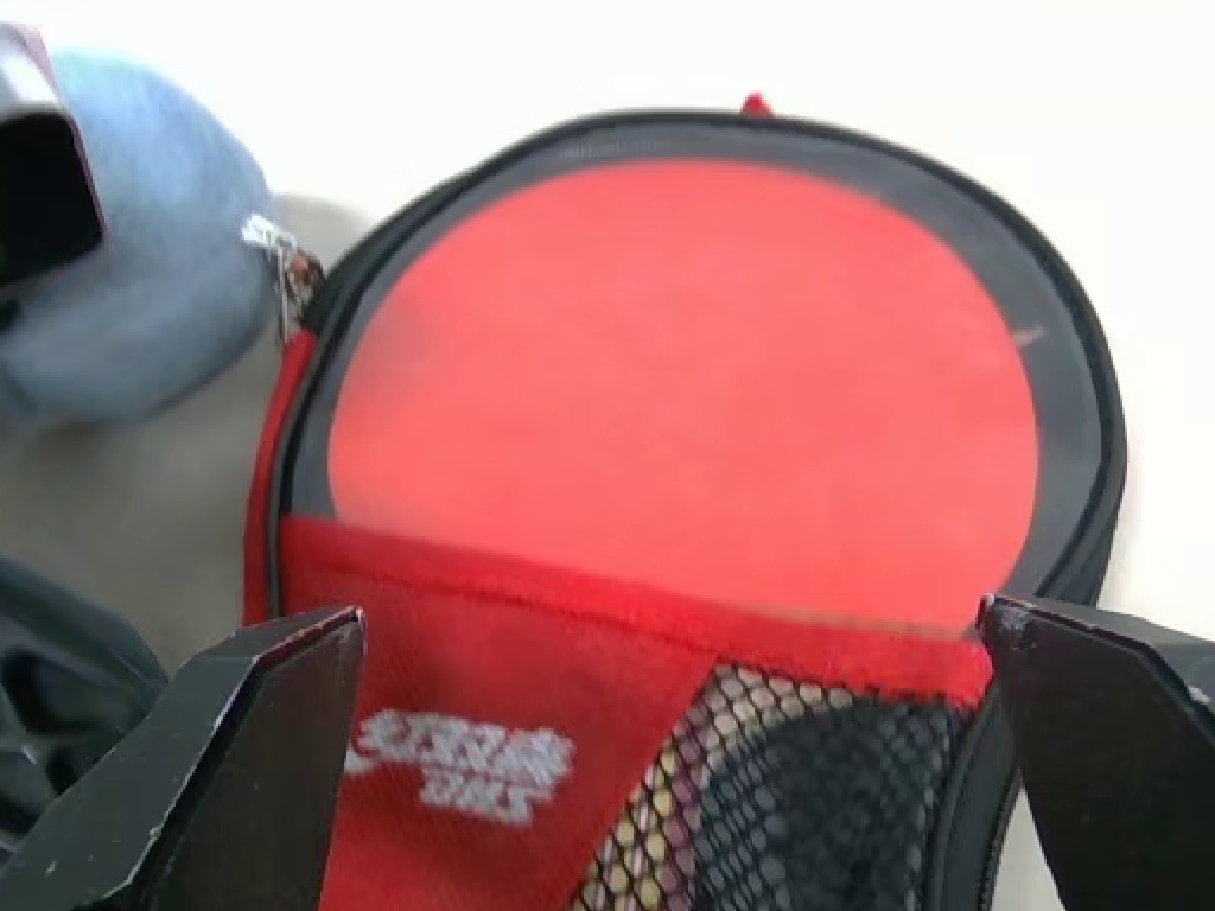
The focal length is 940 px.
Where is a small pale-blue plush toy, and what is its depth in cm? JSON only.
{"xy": [145, 316], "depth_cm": 16.9}
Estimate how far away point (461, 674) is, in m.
0.13
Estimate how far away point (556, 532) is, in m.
0.16
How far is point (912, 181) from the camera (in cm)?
19.6
